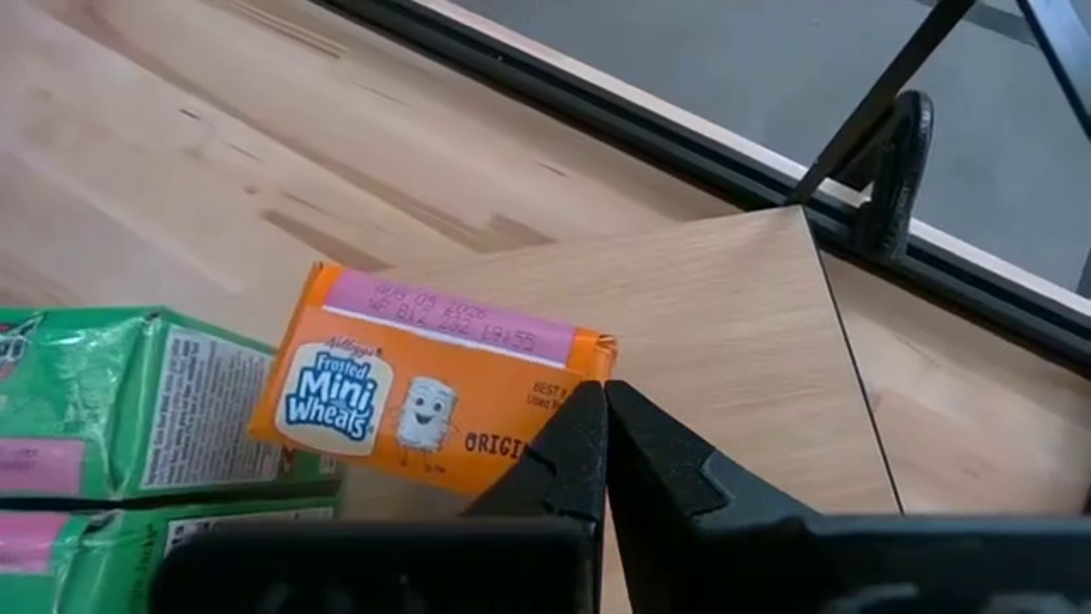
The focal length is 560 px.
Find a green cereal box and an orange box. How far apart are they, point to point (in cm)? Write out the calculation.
Green cereal box: at (130, 382), depth ≈ 12.2 cm
Orange box: at (421, 381), depth ≈ 11.6 cm
Gap across the image ≈ 6.6 cm
Depth gap = 12.2 - 11.6 = 0.6 cm
Distance = √(gap across the image² + depth gap²) = √(6.6² + 0.6²) = 6.6 cm
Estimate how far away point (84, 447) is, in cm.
11.6
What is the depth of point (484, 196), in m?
0.32
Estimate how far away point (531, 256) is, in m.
0.26
